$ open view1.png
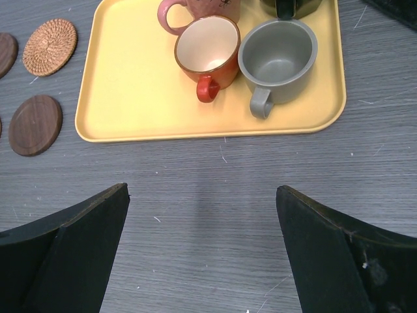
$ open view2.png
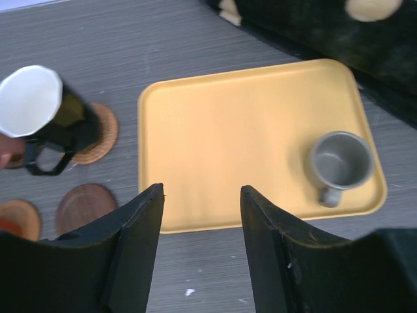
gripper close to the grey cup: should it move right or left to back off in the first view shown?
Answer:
left
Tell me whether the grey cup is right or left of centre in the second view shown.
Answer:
right
